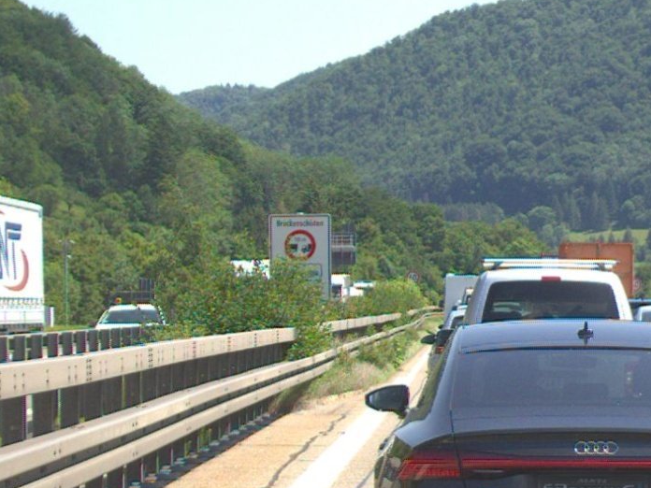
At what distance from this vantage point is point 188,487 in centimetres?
2520

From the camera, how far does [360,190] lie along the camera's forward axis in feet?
240

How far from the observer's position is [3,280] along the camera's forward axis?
7053 cm

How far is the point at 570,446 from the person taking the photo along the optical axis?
12805 mm
